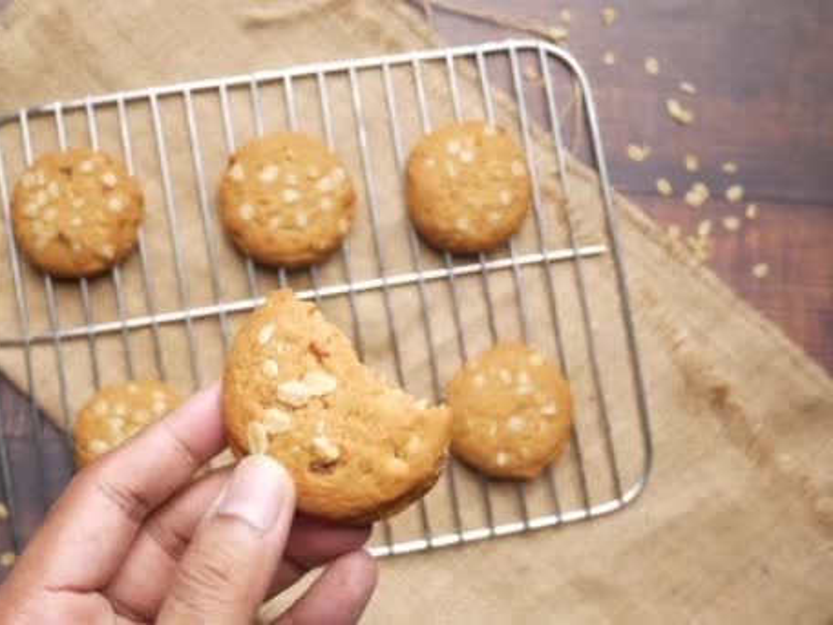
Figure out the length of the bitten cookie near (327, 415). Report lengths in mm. Tip to tip, the bitten cookie near (327, 415) measures about 70 millimeters.
